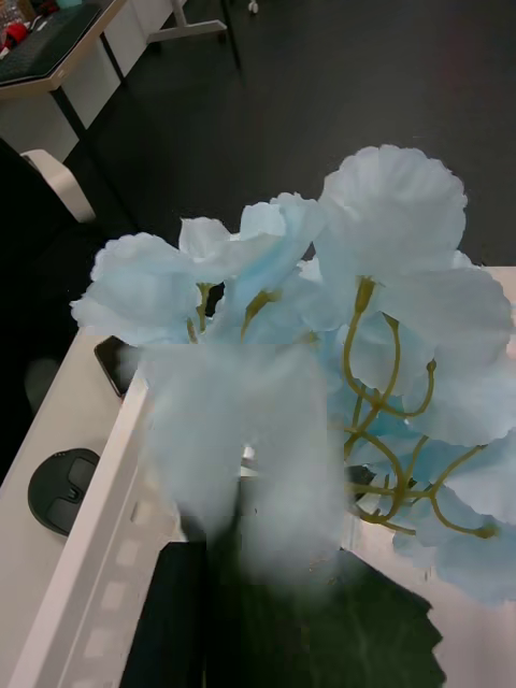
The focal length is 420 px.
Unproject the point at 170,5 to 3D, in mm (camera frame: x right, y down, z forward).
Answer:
(-573, -2283, 2806)

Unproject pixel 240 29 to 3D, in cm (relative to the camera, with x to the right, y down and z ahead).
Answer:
(-9.4, -192.6, 254.6)

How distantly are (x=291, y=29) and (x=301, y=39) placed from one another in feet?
0.541

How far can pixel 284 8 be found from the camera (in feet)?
8.435

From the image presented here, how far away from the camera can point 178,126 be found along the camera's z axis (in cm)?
207.0

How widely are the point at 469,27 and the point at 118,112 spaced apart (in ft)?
5.906

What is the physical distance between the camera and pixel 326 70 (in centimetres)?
203.6

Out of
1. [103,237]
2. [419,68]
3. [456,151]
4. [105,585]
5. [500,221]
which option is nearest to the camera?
[105,585]

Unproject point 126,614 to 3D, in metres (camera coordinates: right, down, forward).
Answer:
(-0.087, 0.183, 0.282)

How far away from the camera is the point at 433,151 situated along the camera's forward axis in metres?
1.552

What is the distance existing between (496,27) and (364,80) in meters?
0.624

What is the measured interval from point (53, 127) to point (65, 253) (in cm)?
171.3

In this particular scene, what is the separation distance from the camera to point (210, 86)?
2230 mm

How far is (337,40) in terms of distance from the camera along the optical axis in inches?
85.74

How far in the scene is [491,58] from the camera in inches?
69.39

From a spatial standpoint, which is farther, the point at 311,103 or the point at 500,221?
the point at 311,103

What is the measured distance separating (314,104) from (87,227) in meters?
1.454

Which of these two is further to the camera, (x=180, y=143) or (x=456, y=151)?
(x=180, y=143)

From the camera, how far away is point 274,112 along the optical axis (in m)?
1.941

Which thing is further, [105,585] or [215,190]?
[215,190]

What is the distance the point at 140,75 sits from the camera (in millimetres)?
2519

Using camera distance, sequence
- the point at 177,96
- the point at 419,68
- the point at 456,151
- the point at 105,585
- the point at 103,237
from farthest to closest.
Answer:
the point at 177,96
the point at 419,68
the point at 456,151
the point at 103,237
the point at 105,585

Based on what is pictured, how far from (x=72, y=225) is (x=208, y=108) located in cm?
156.8
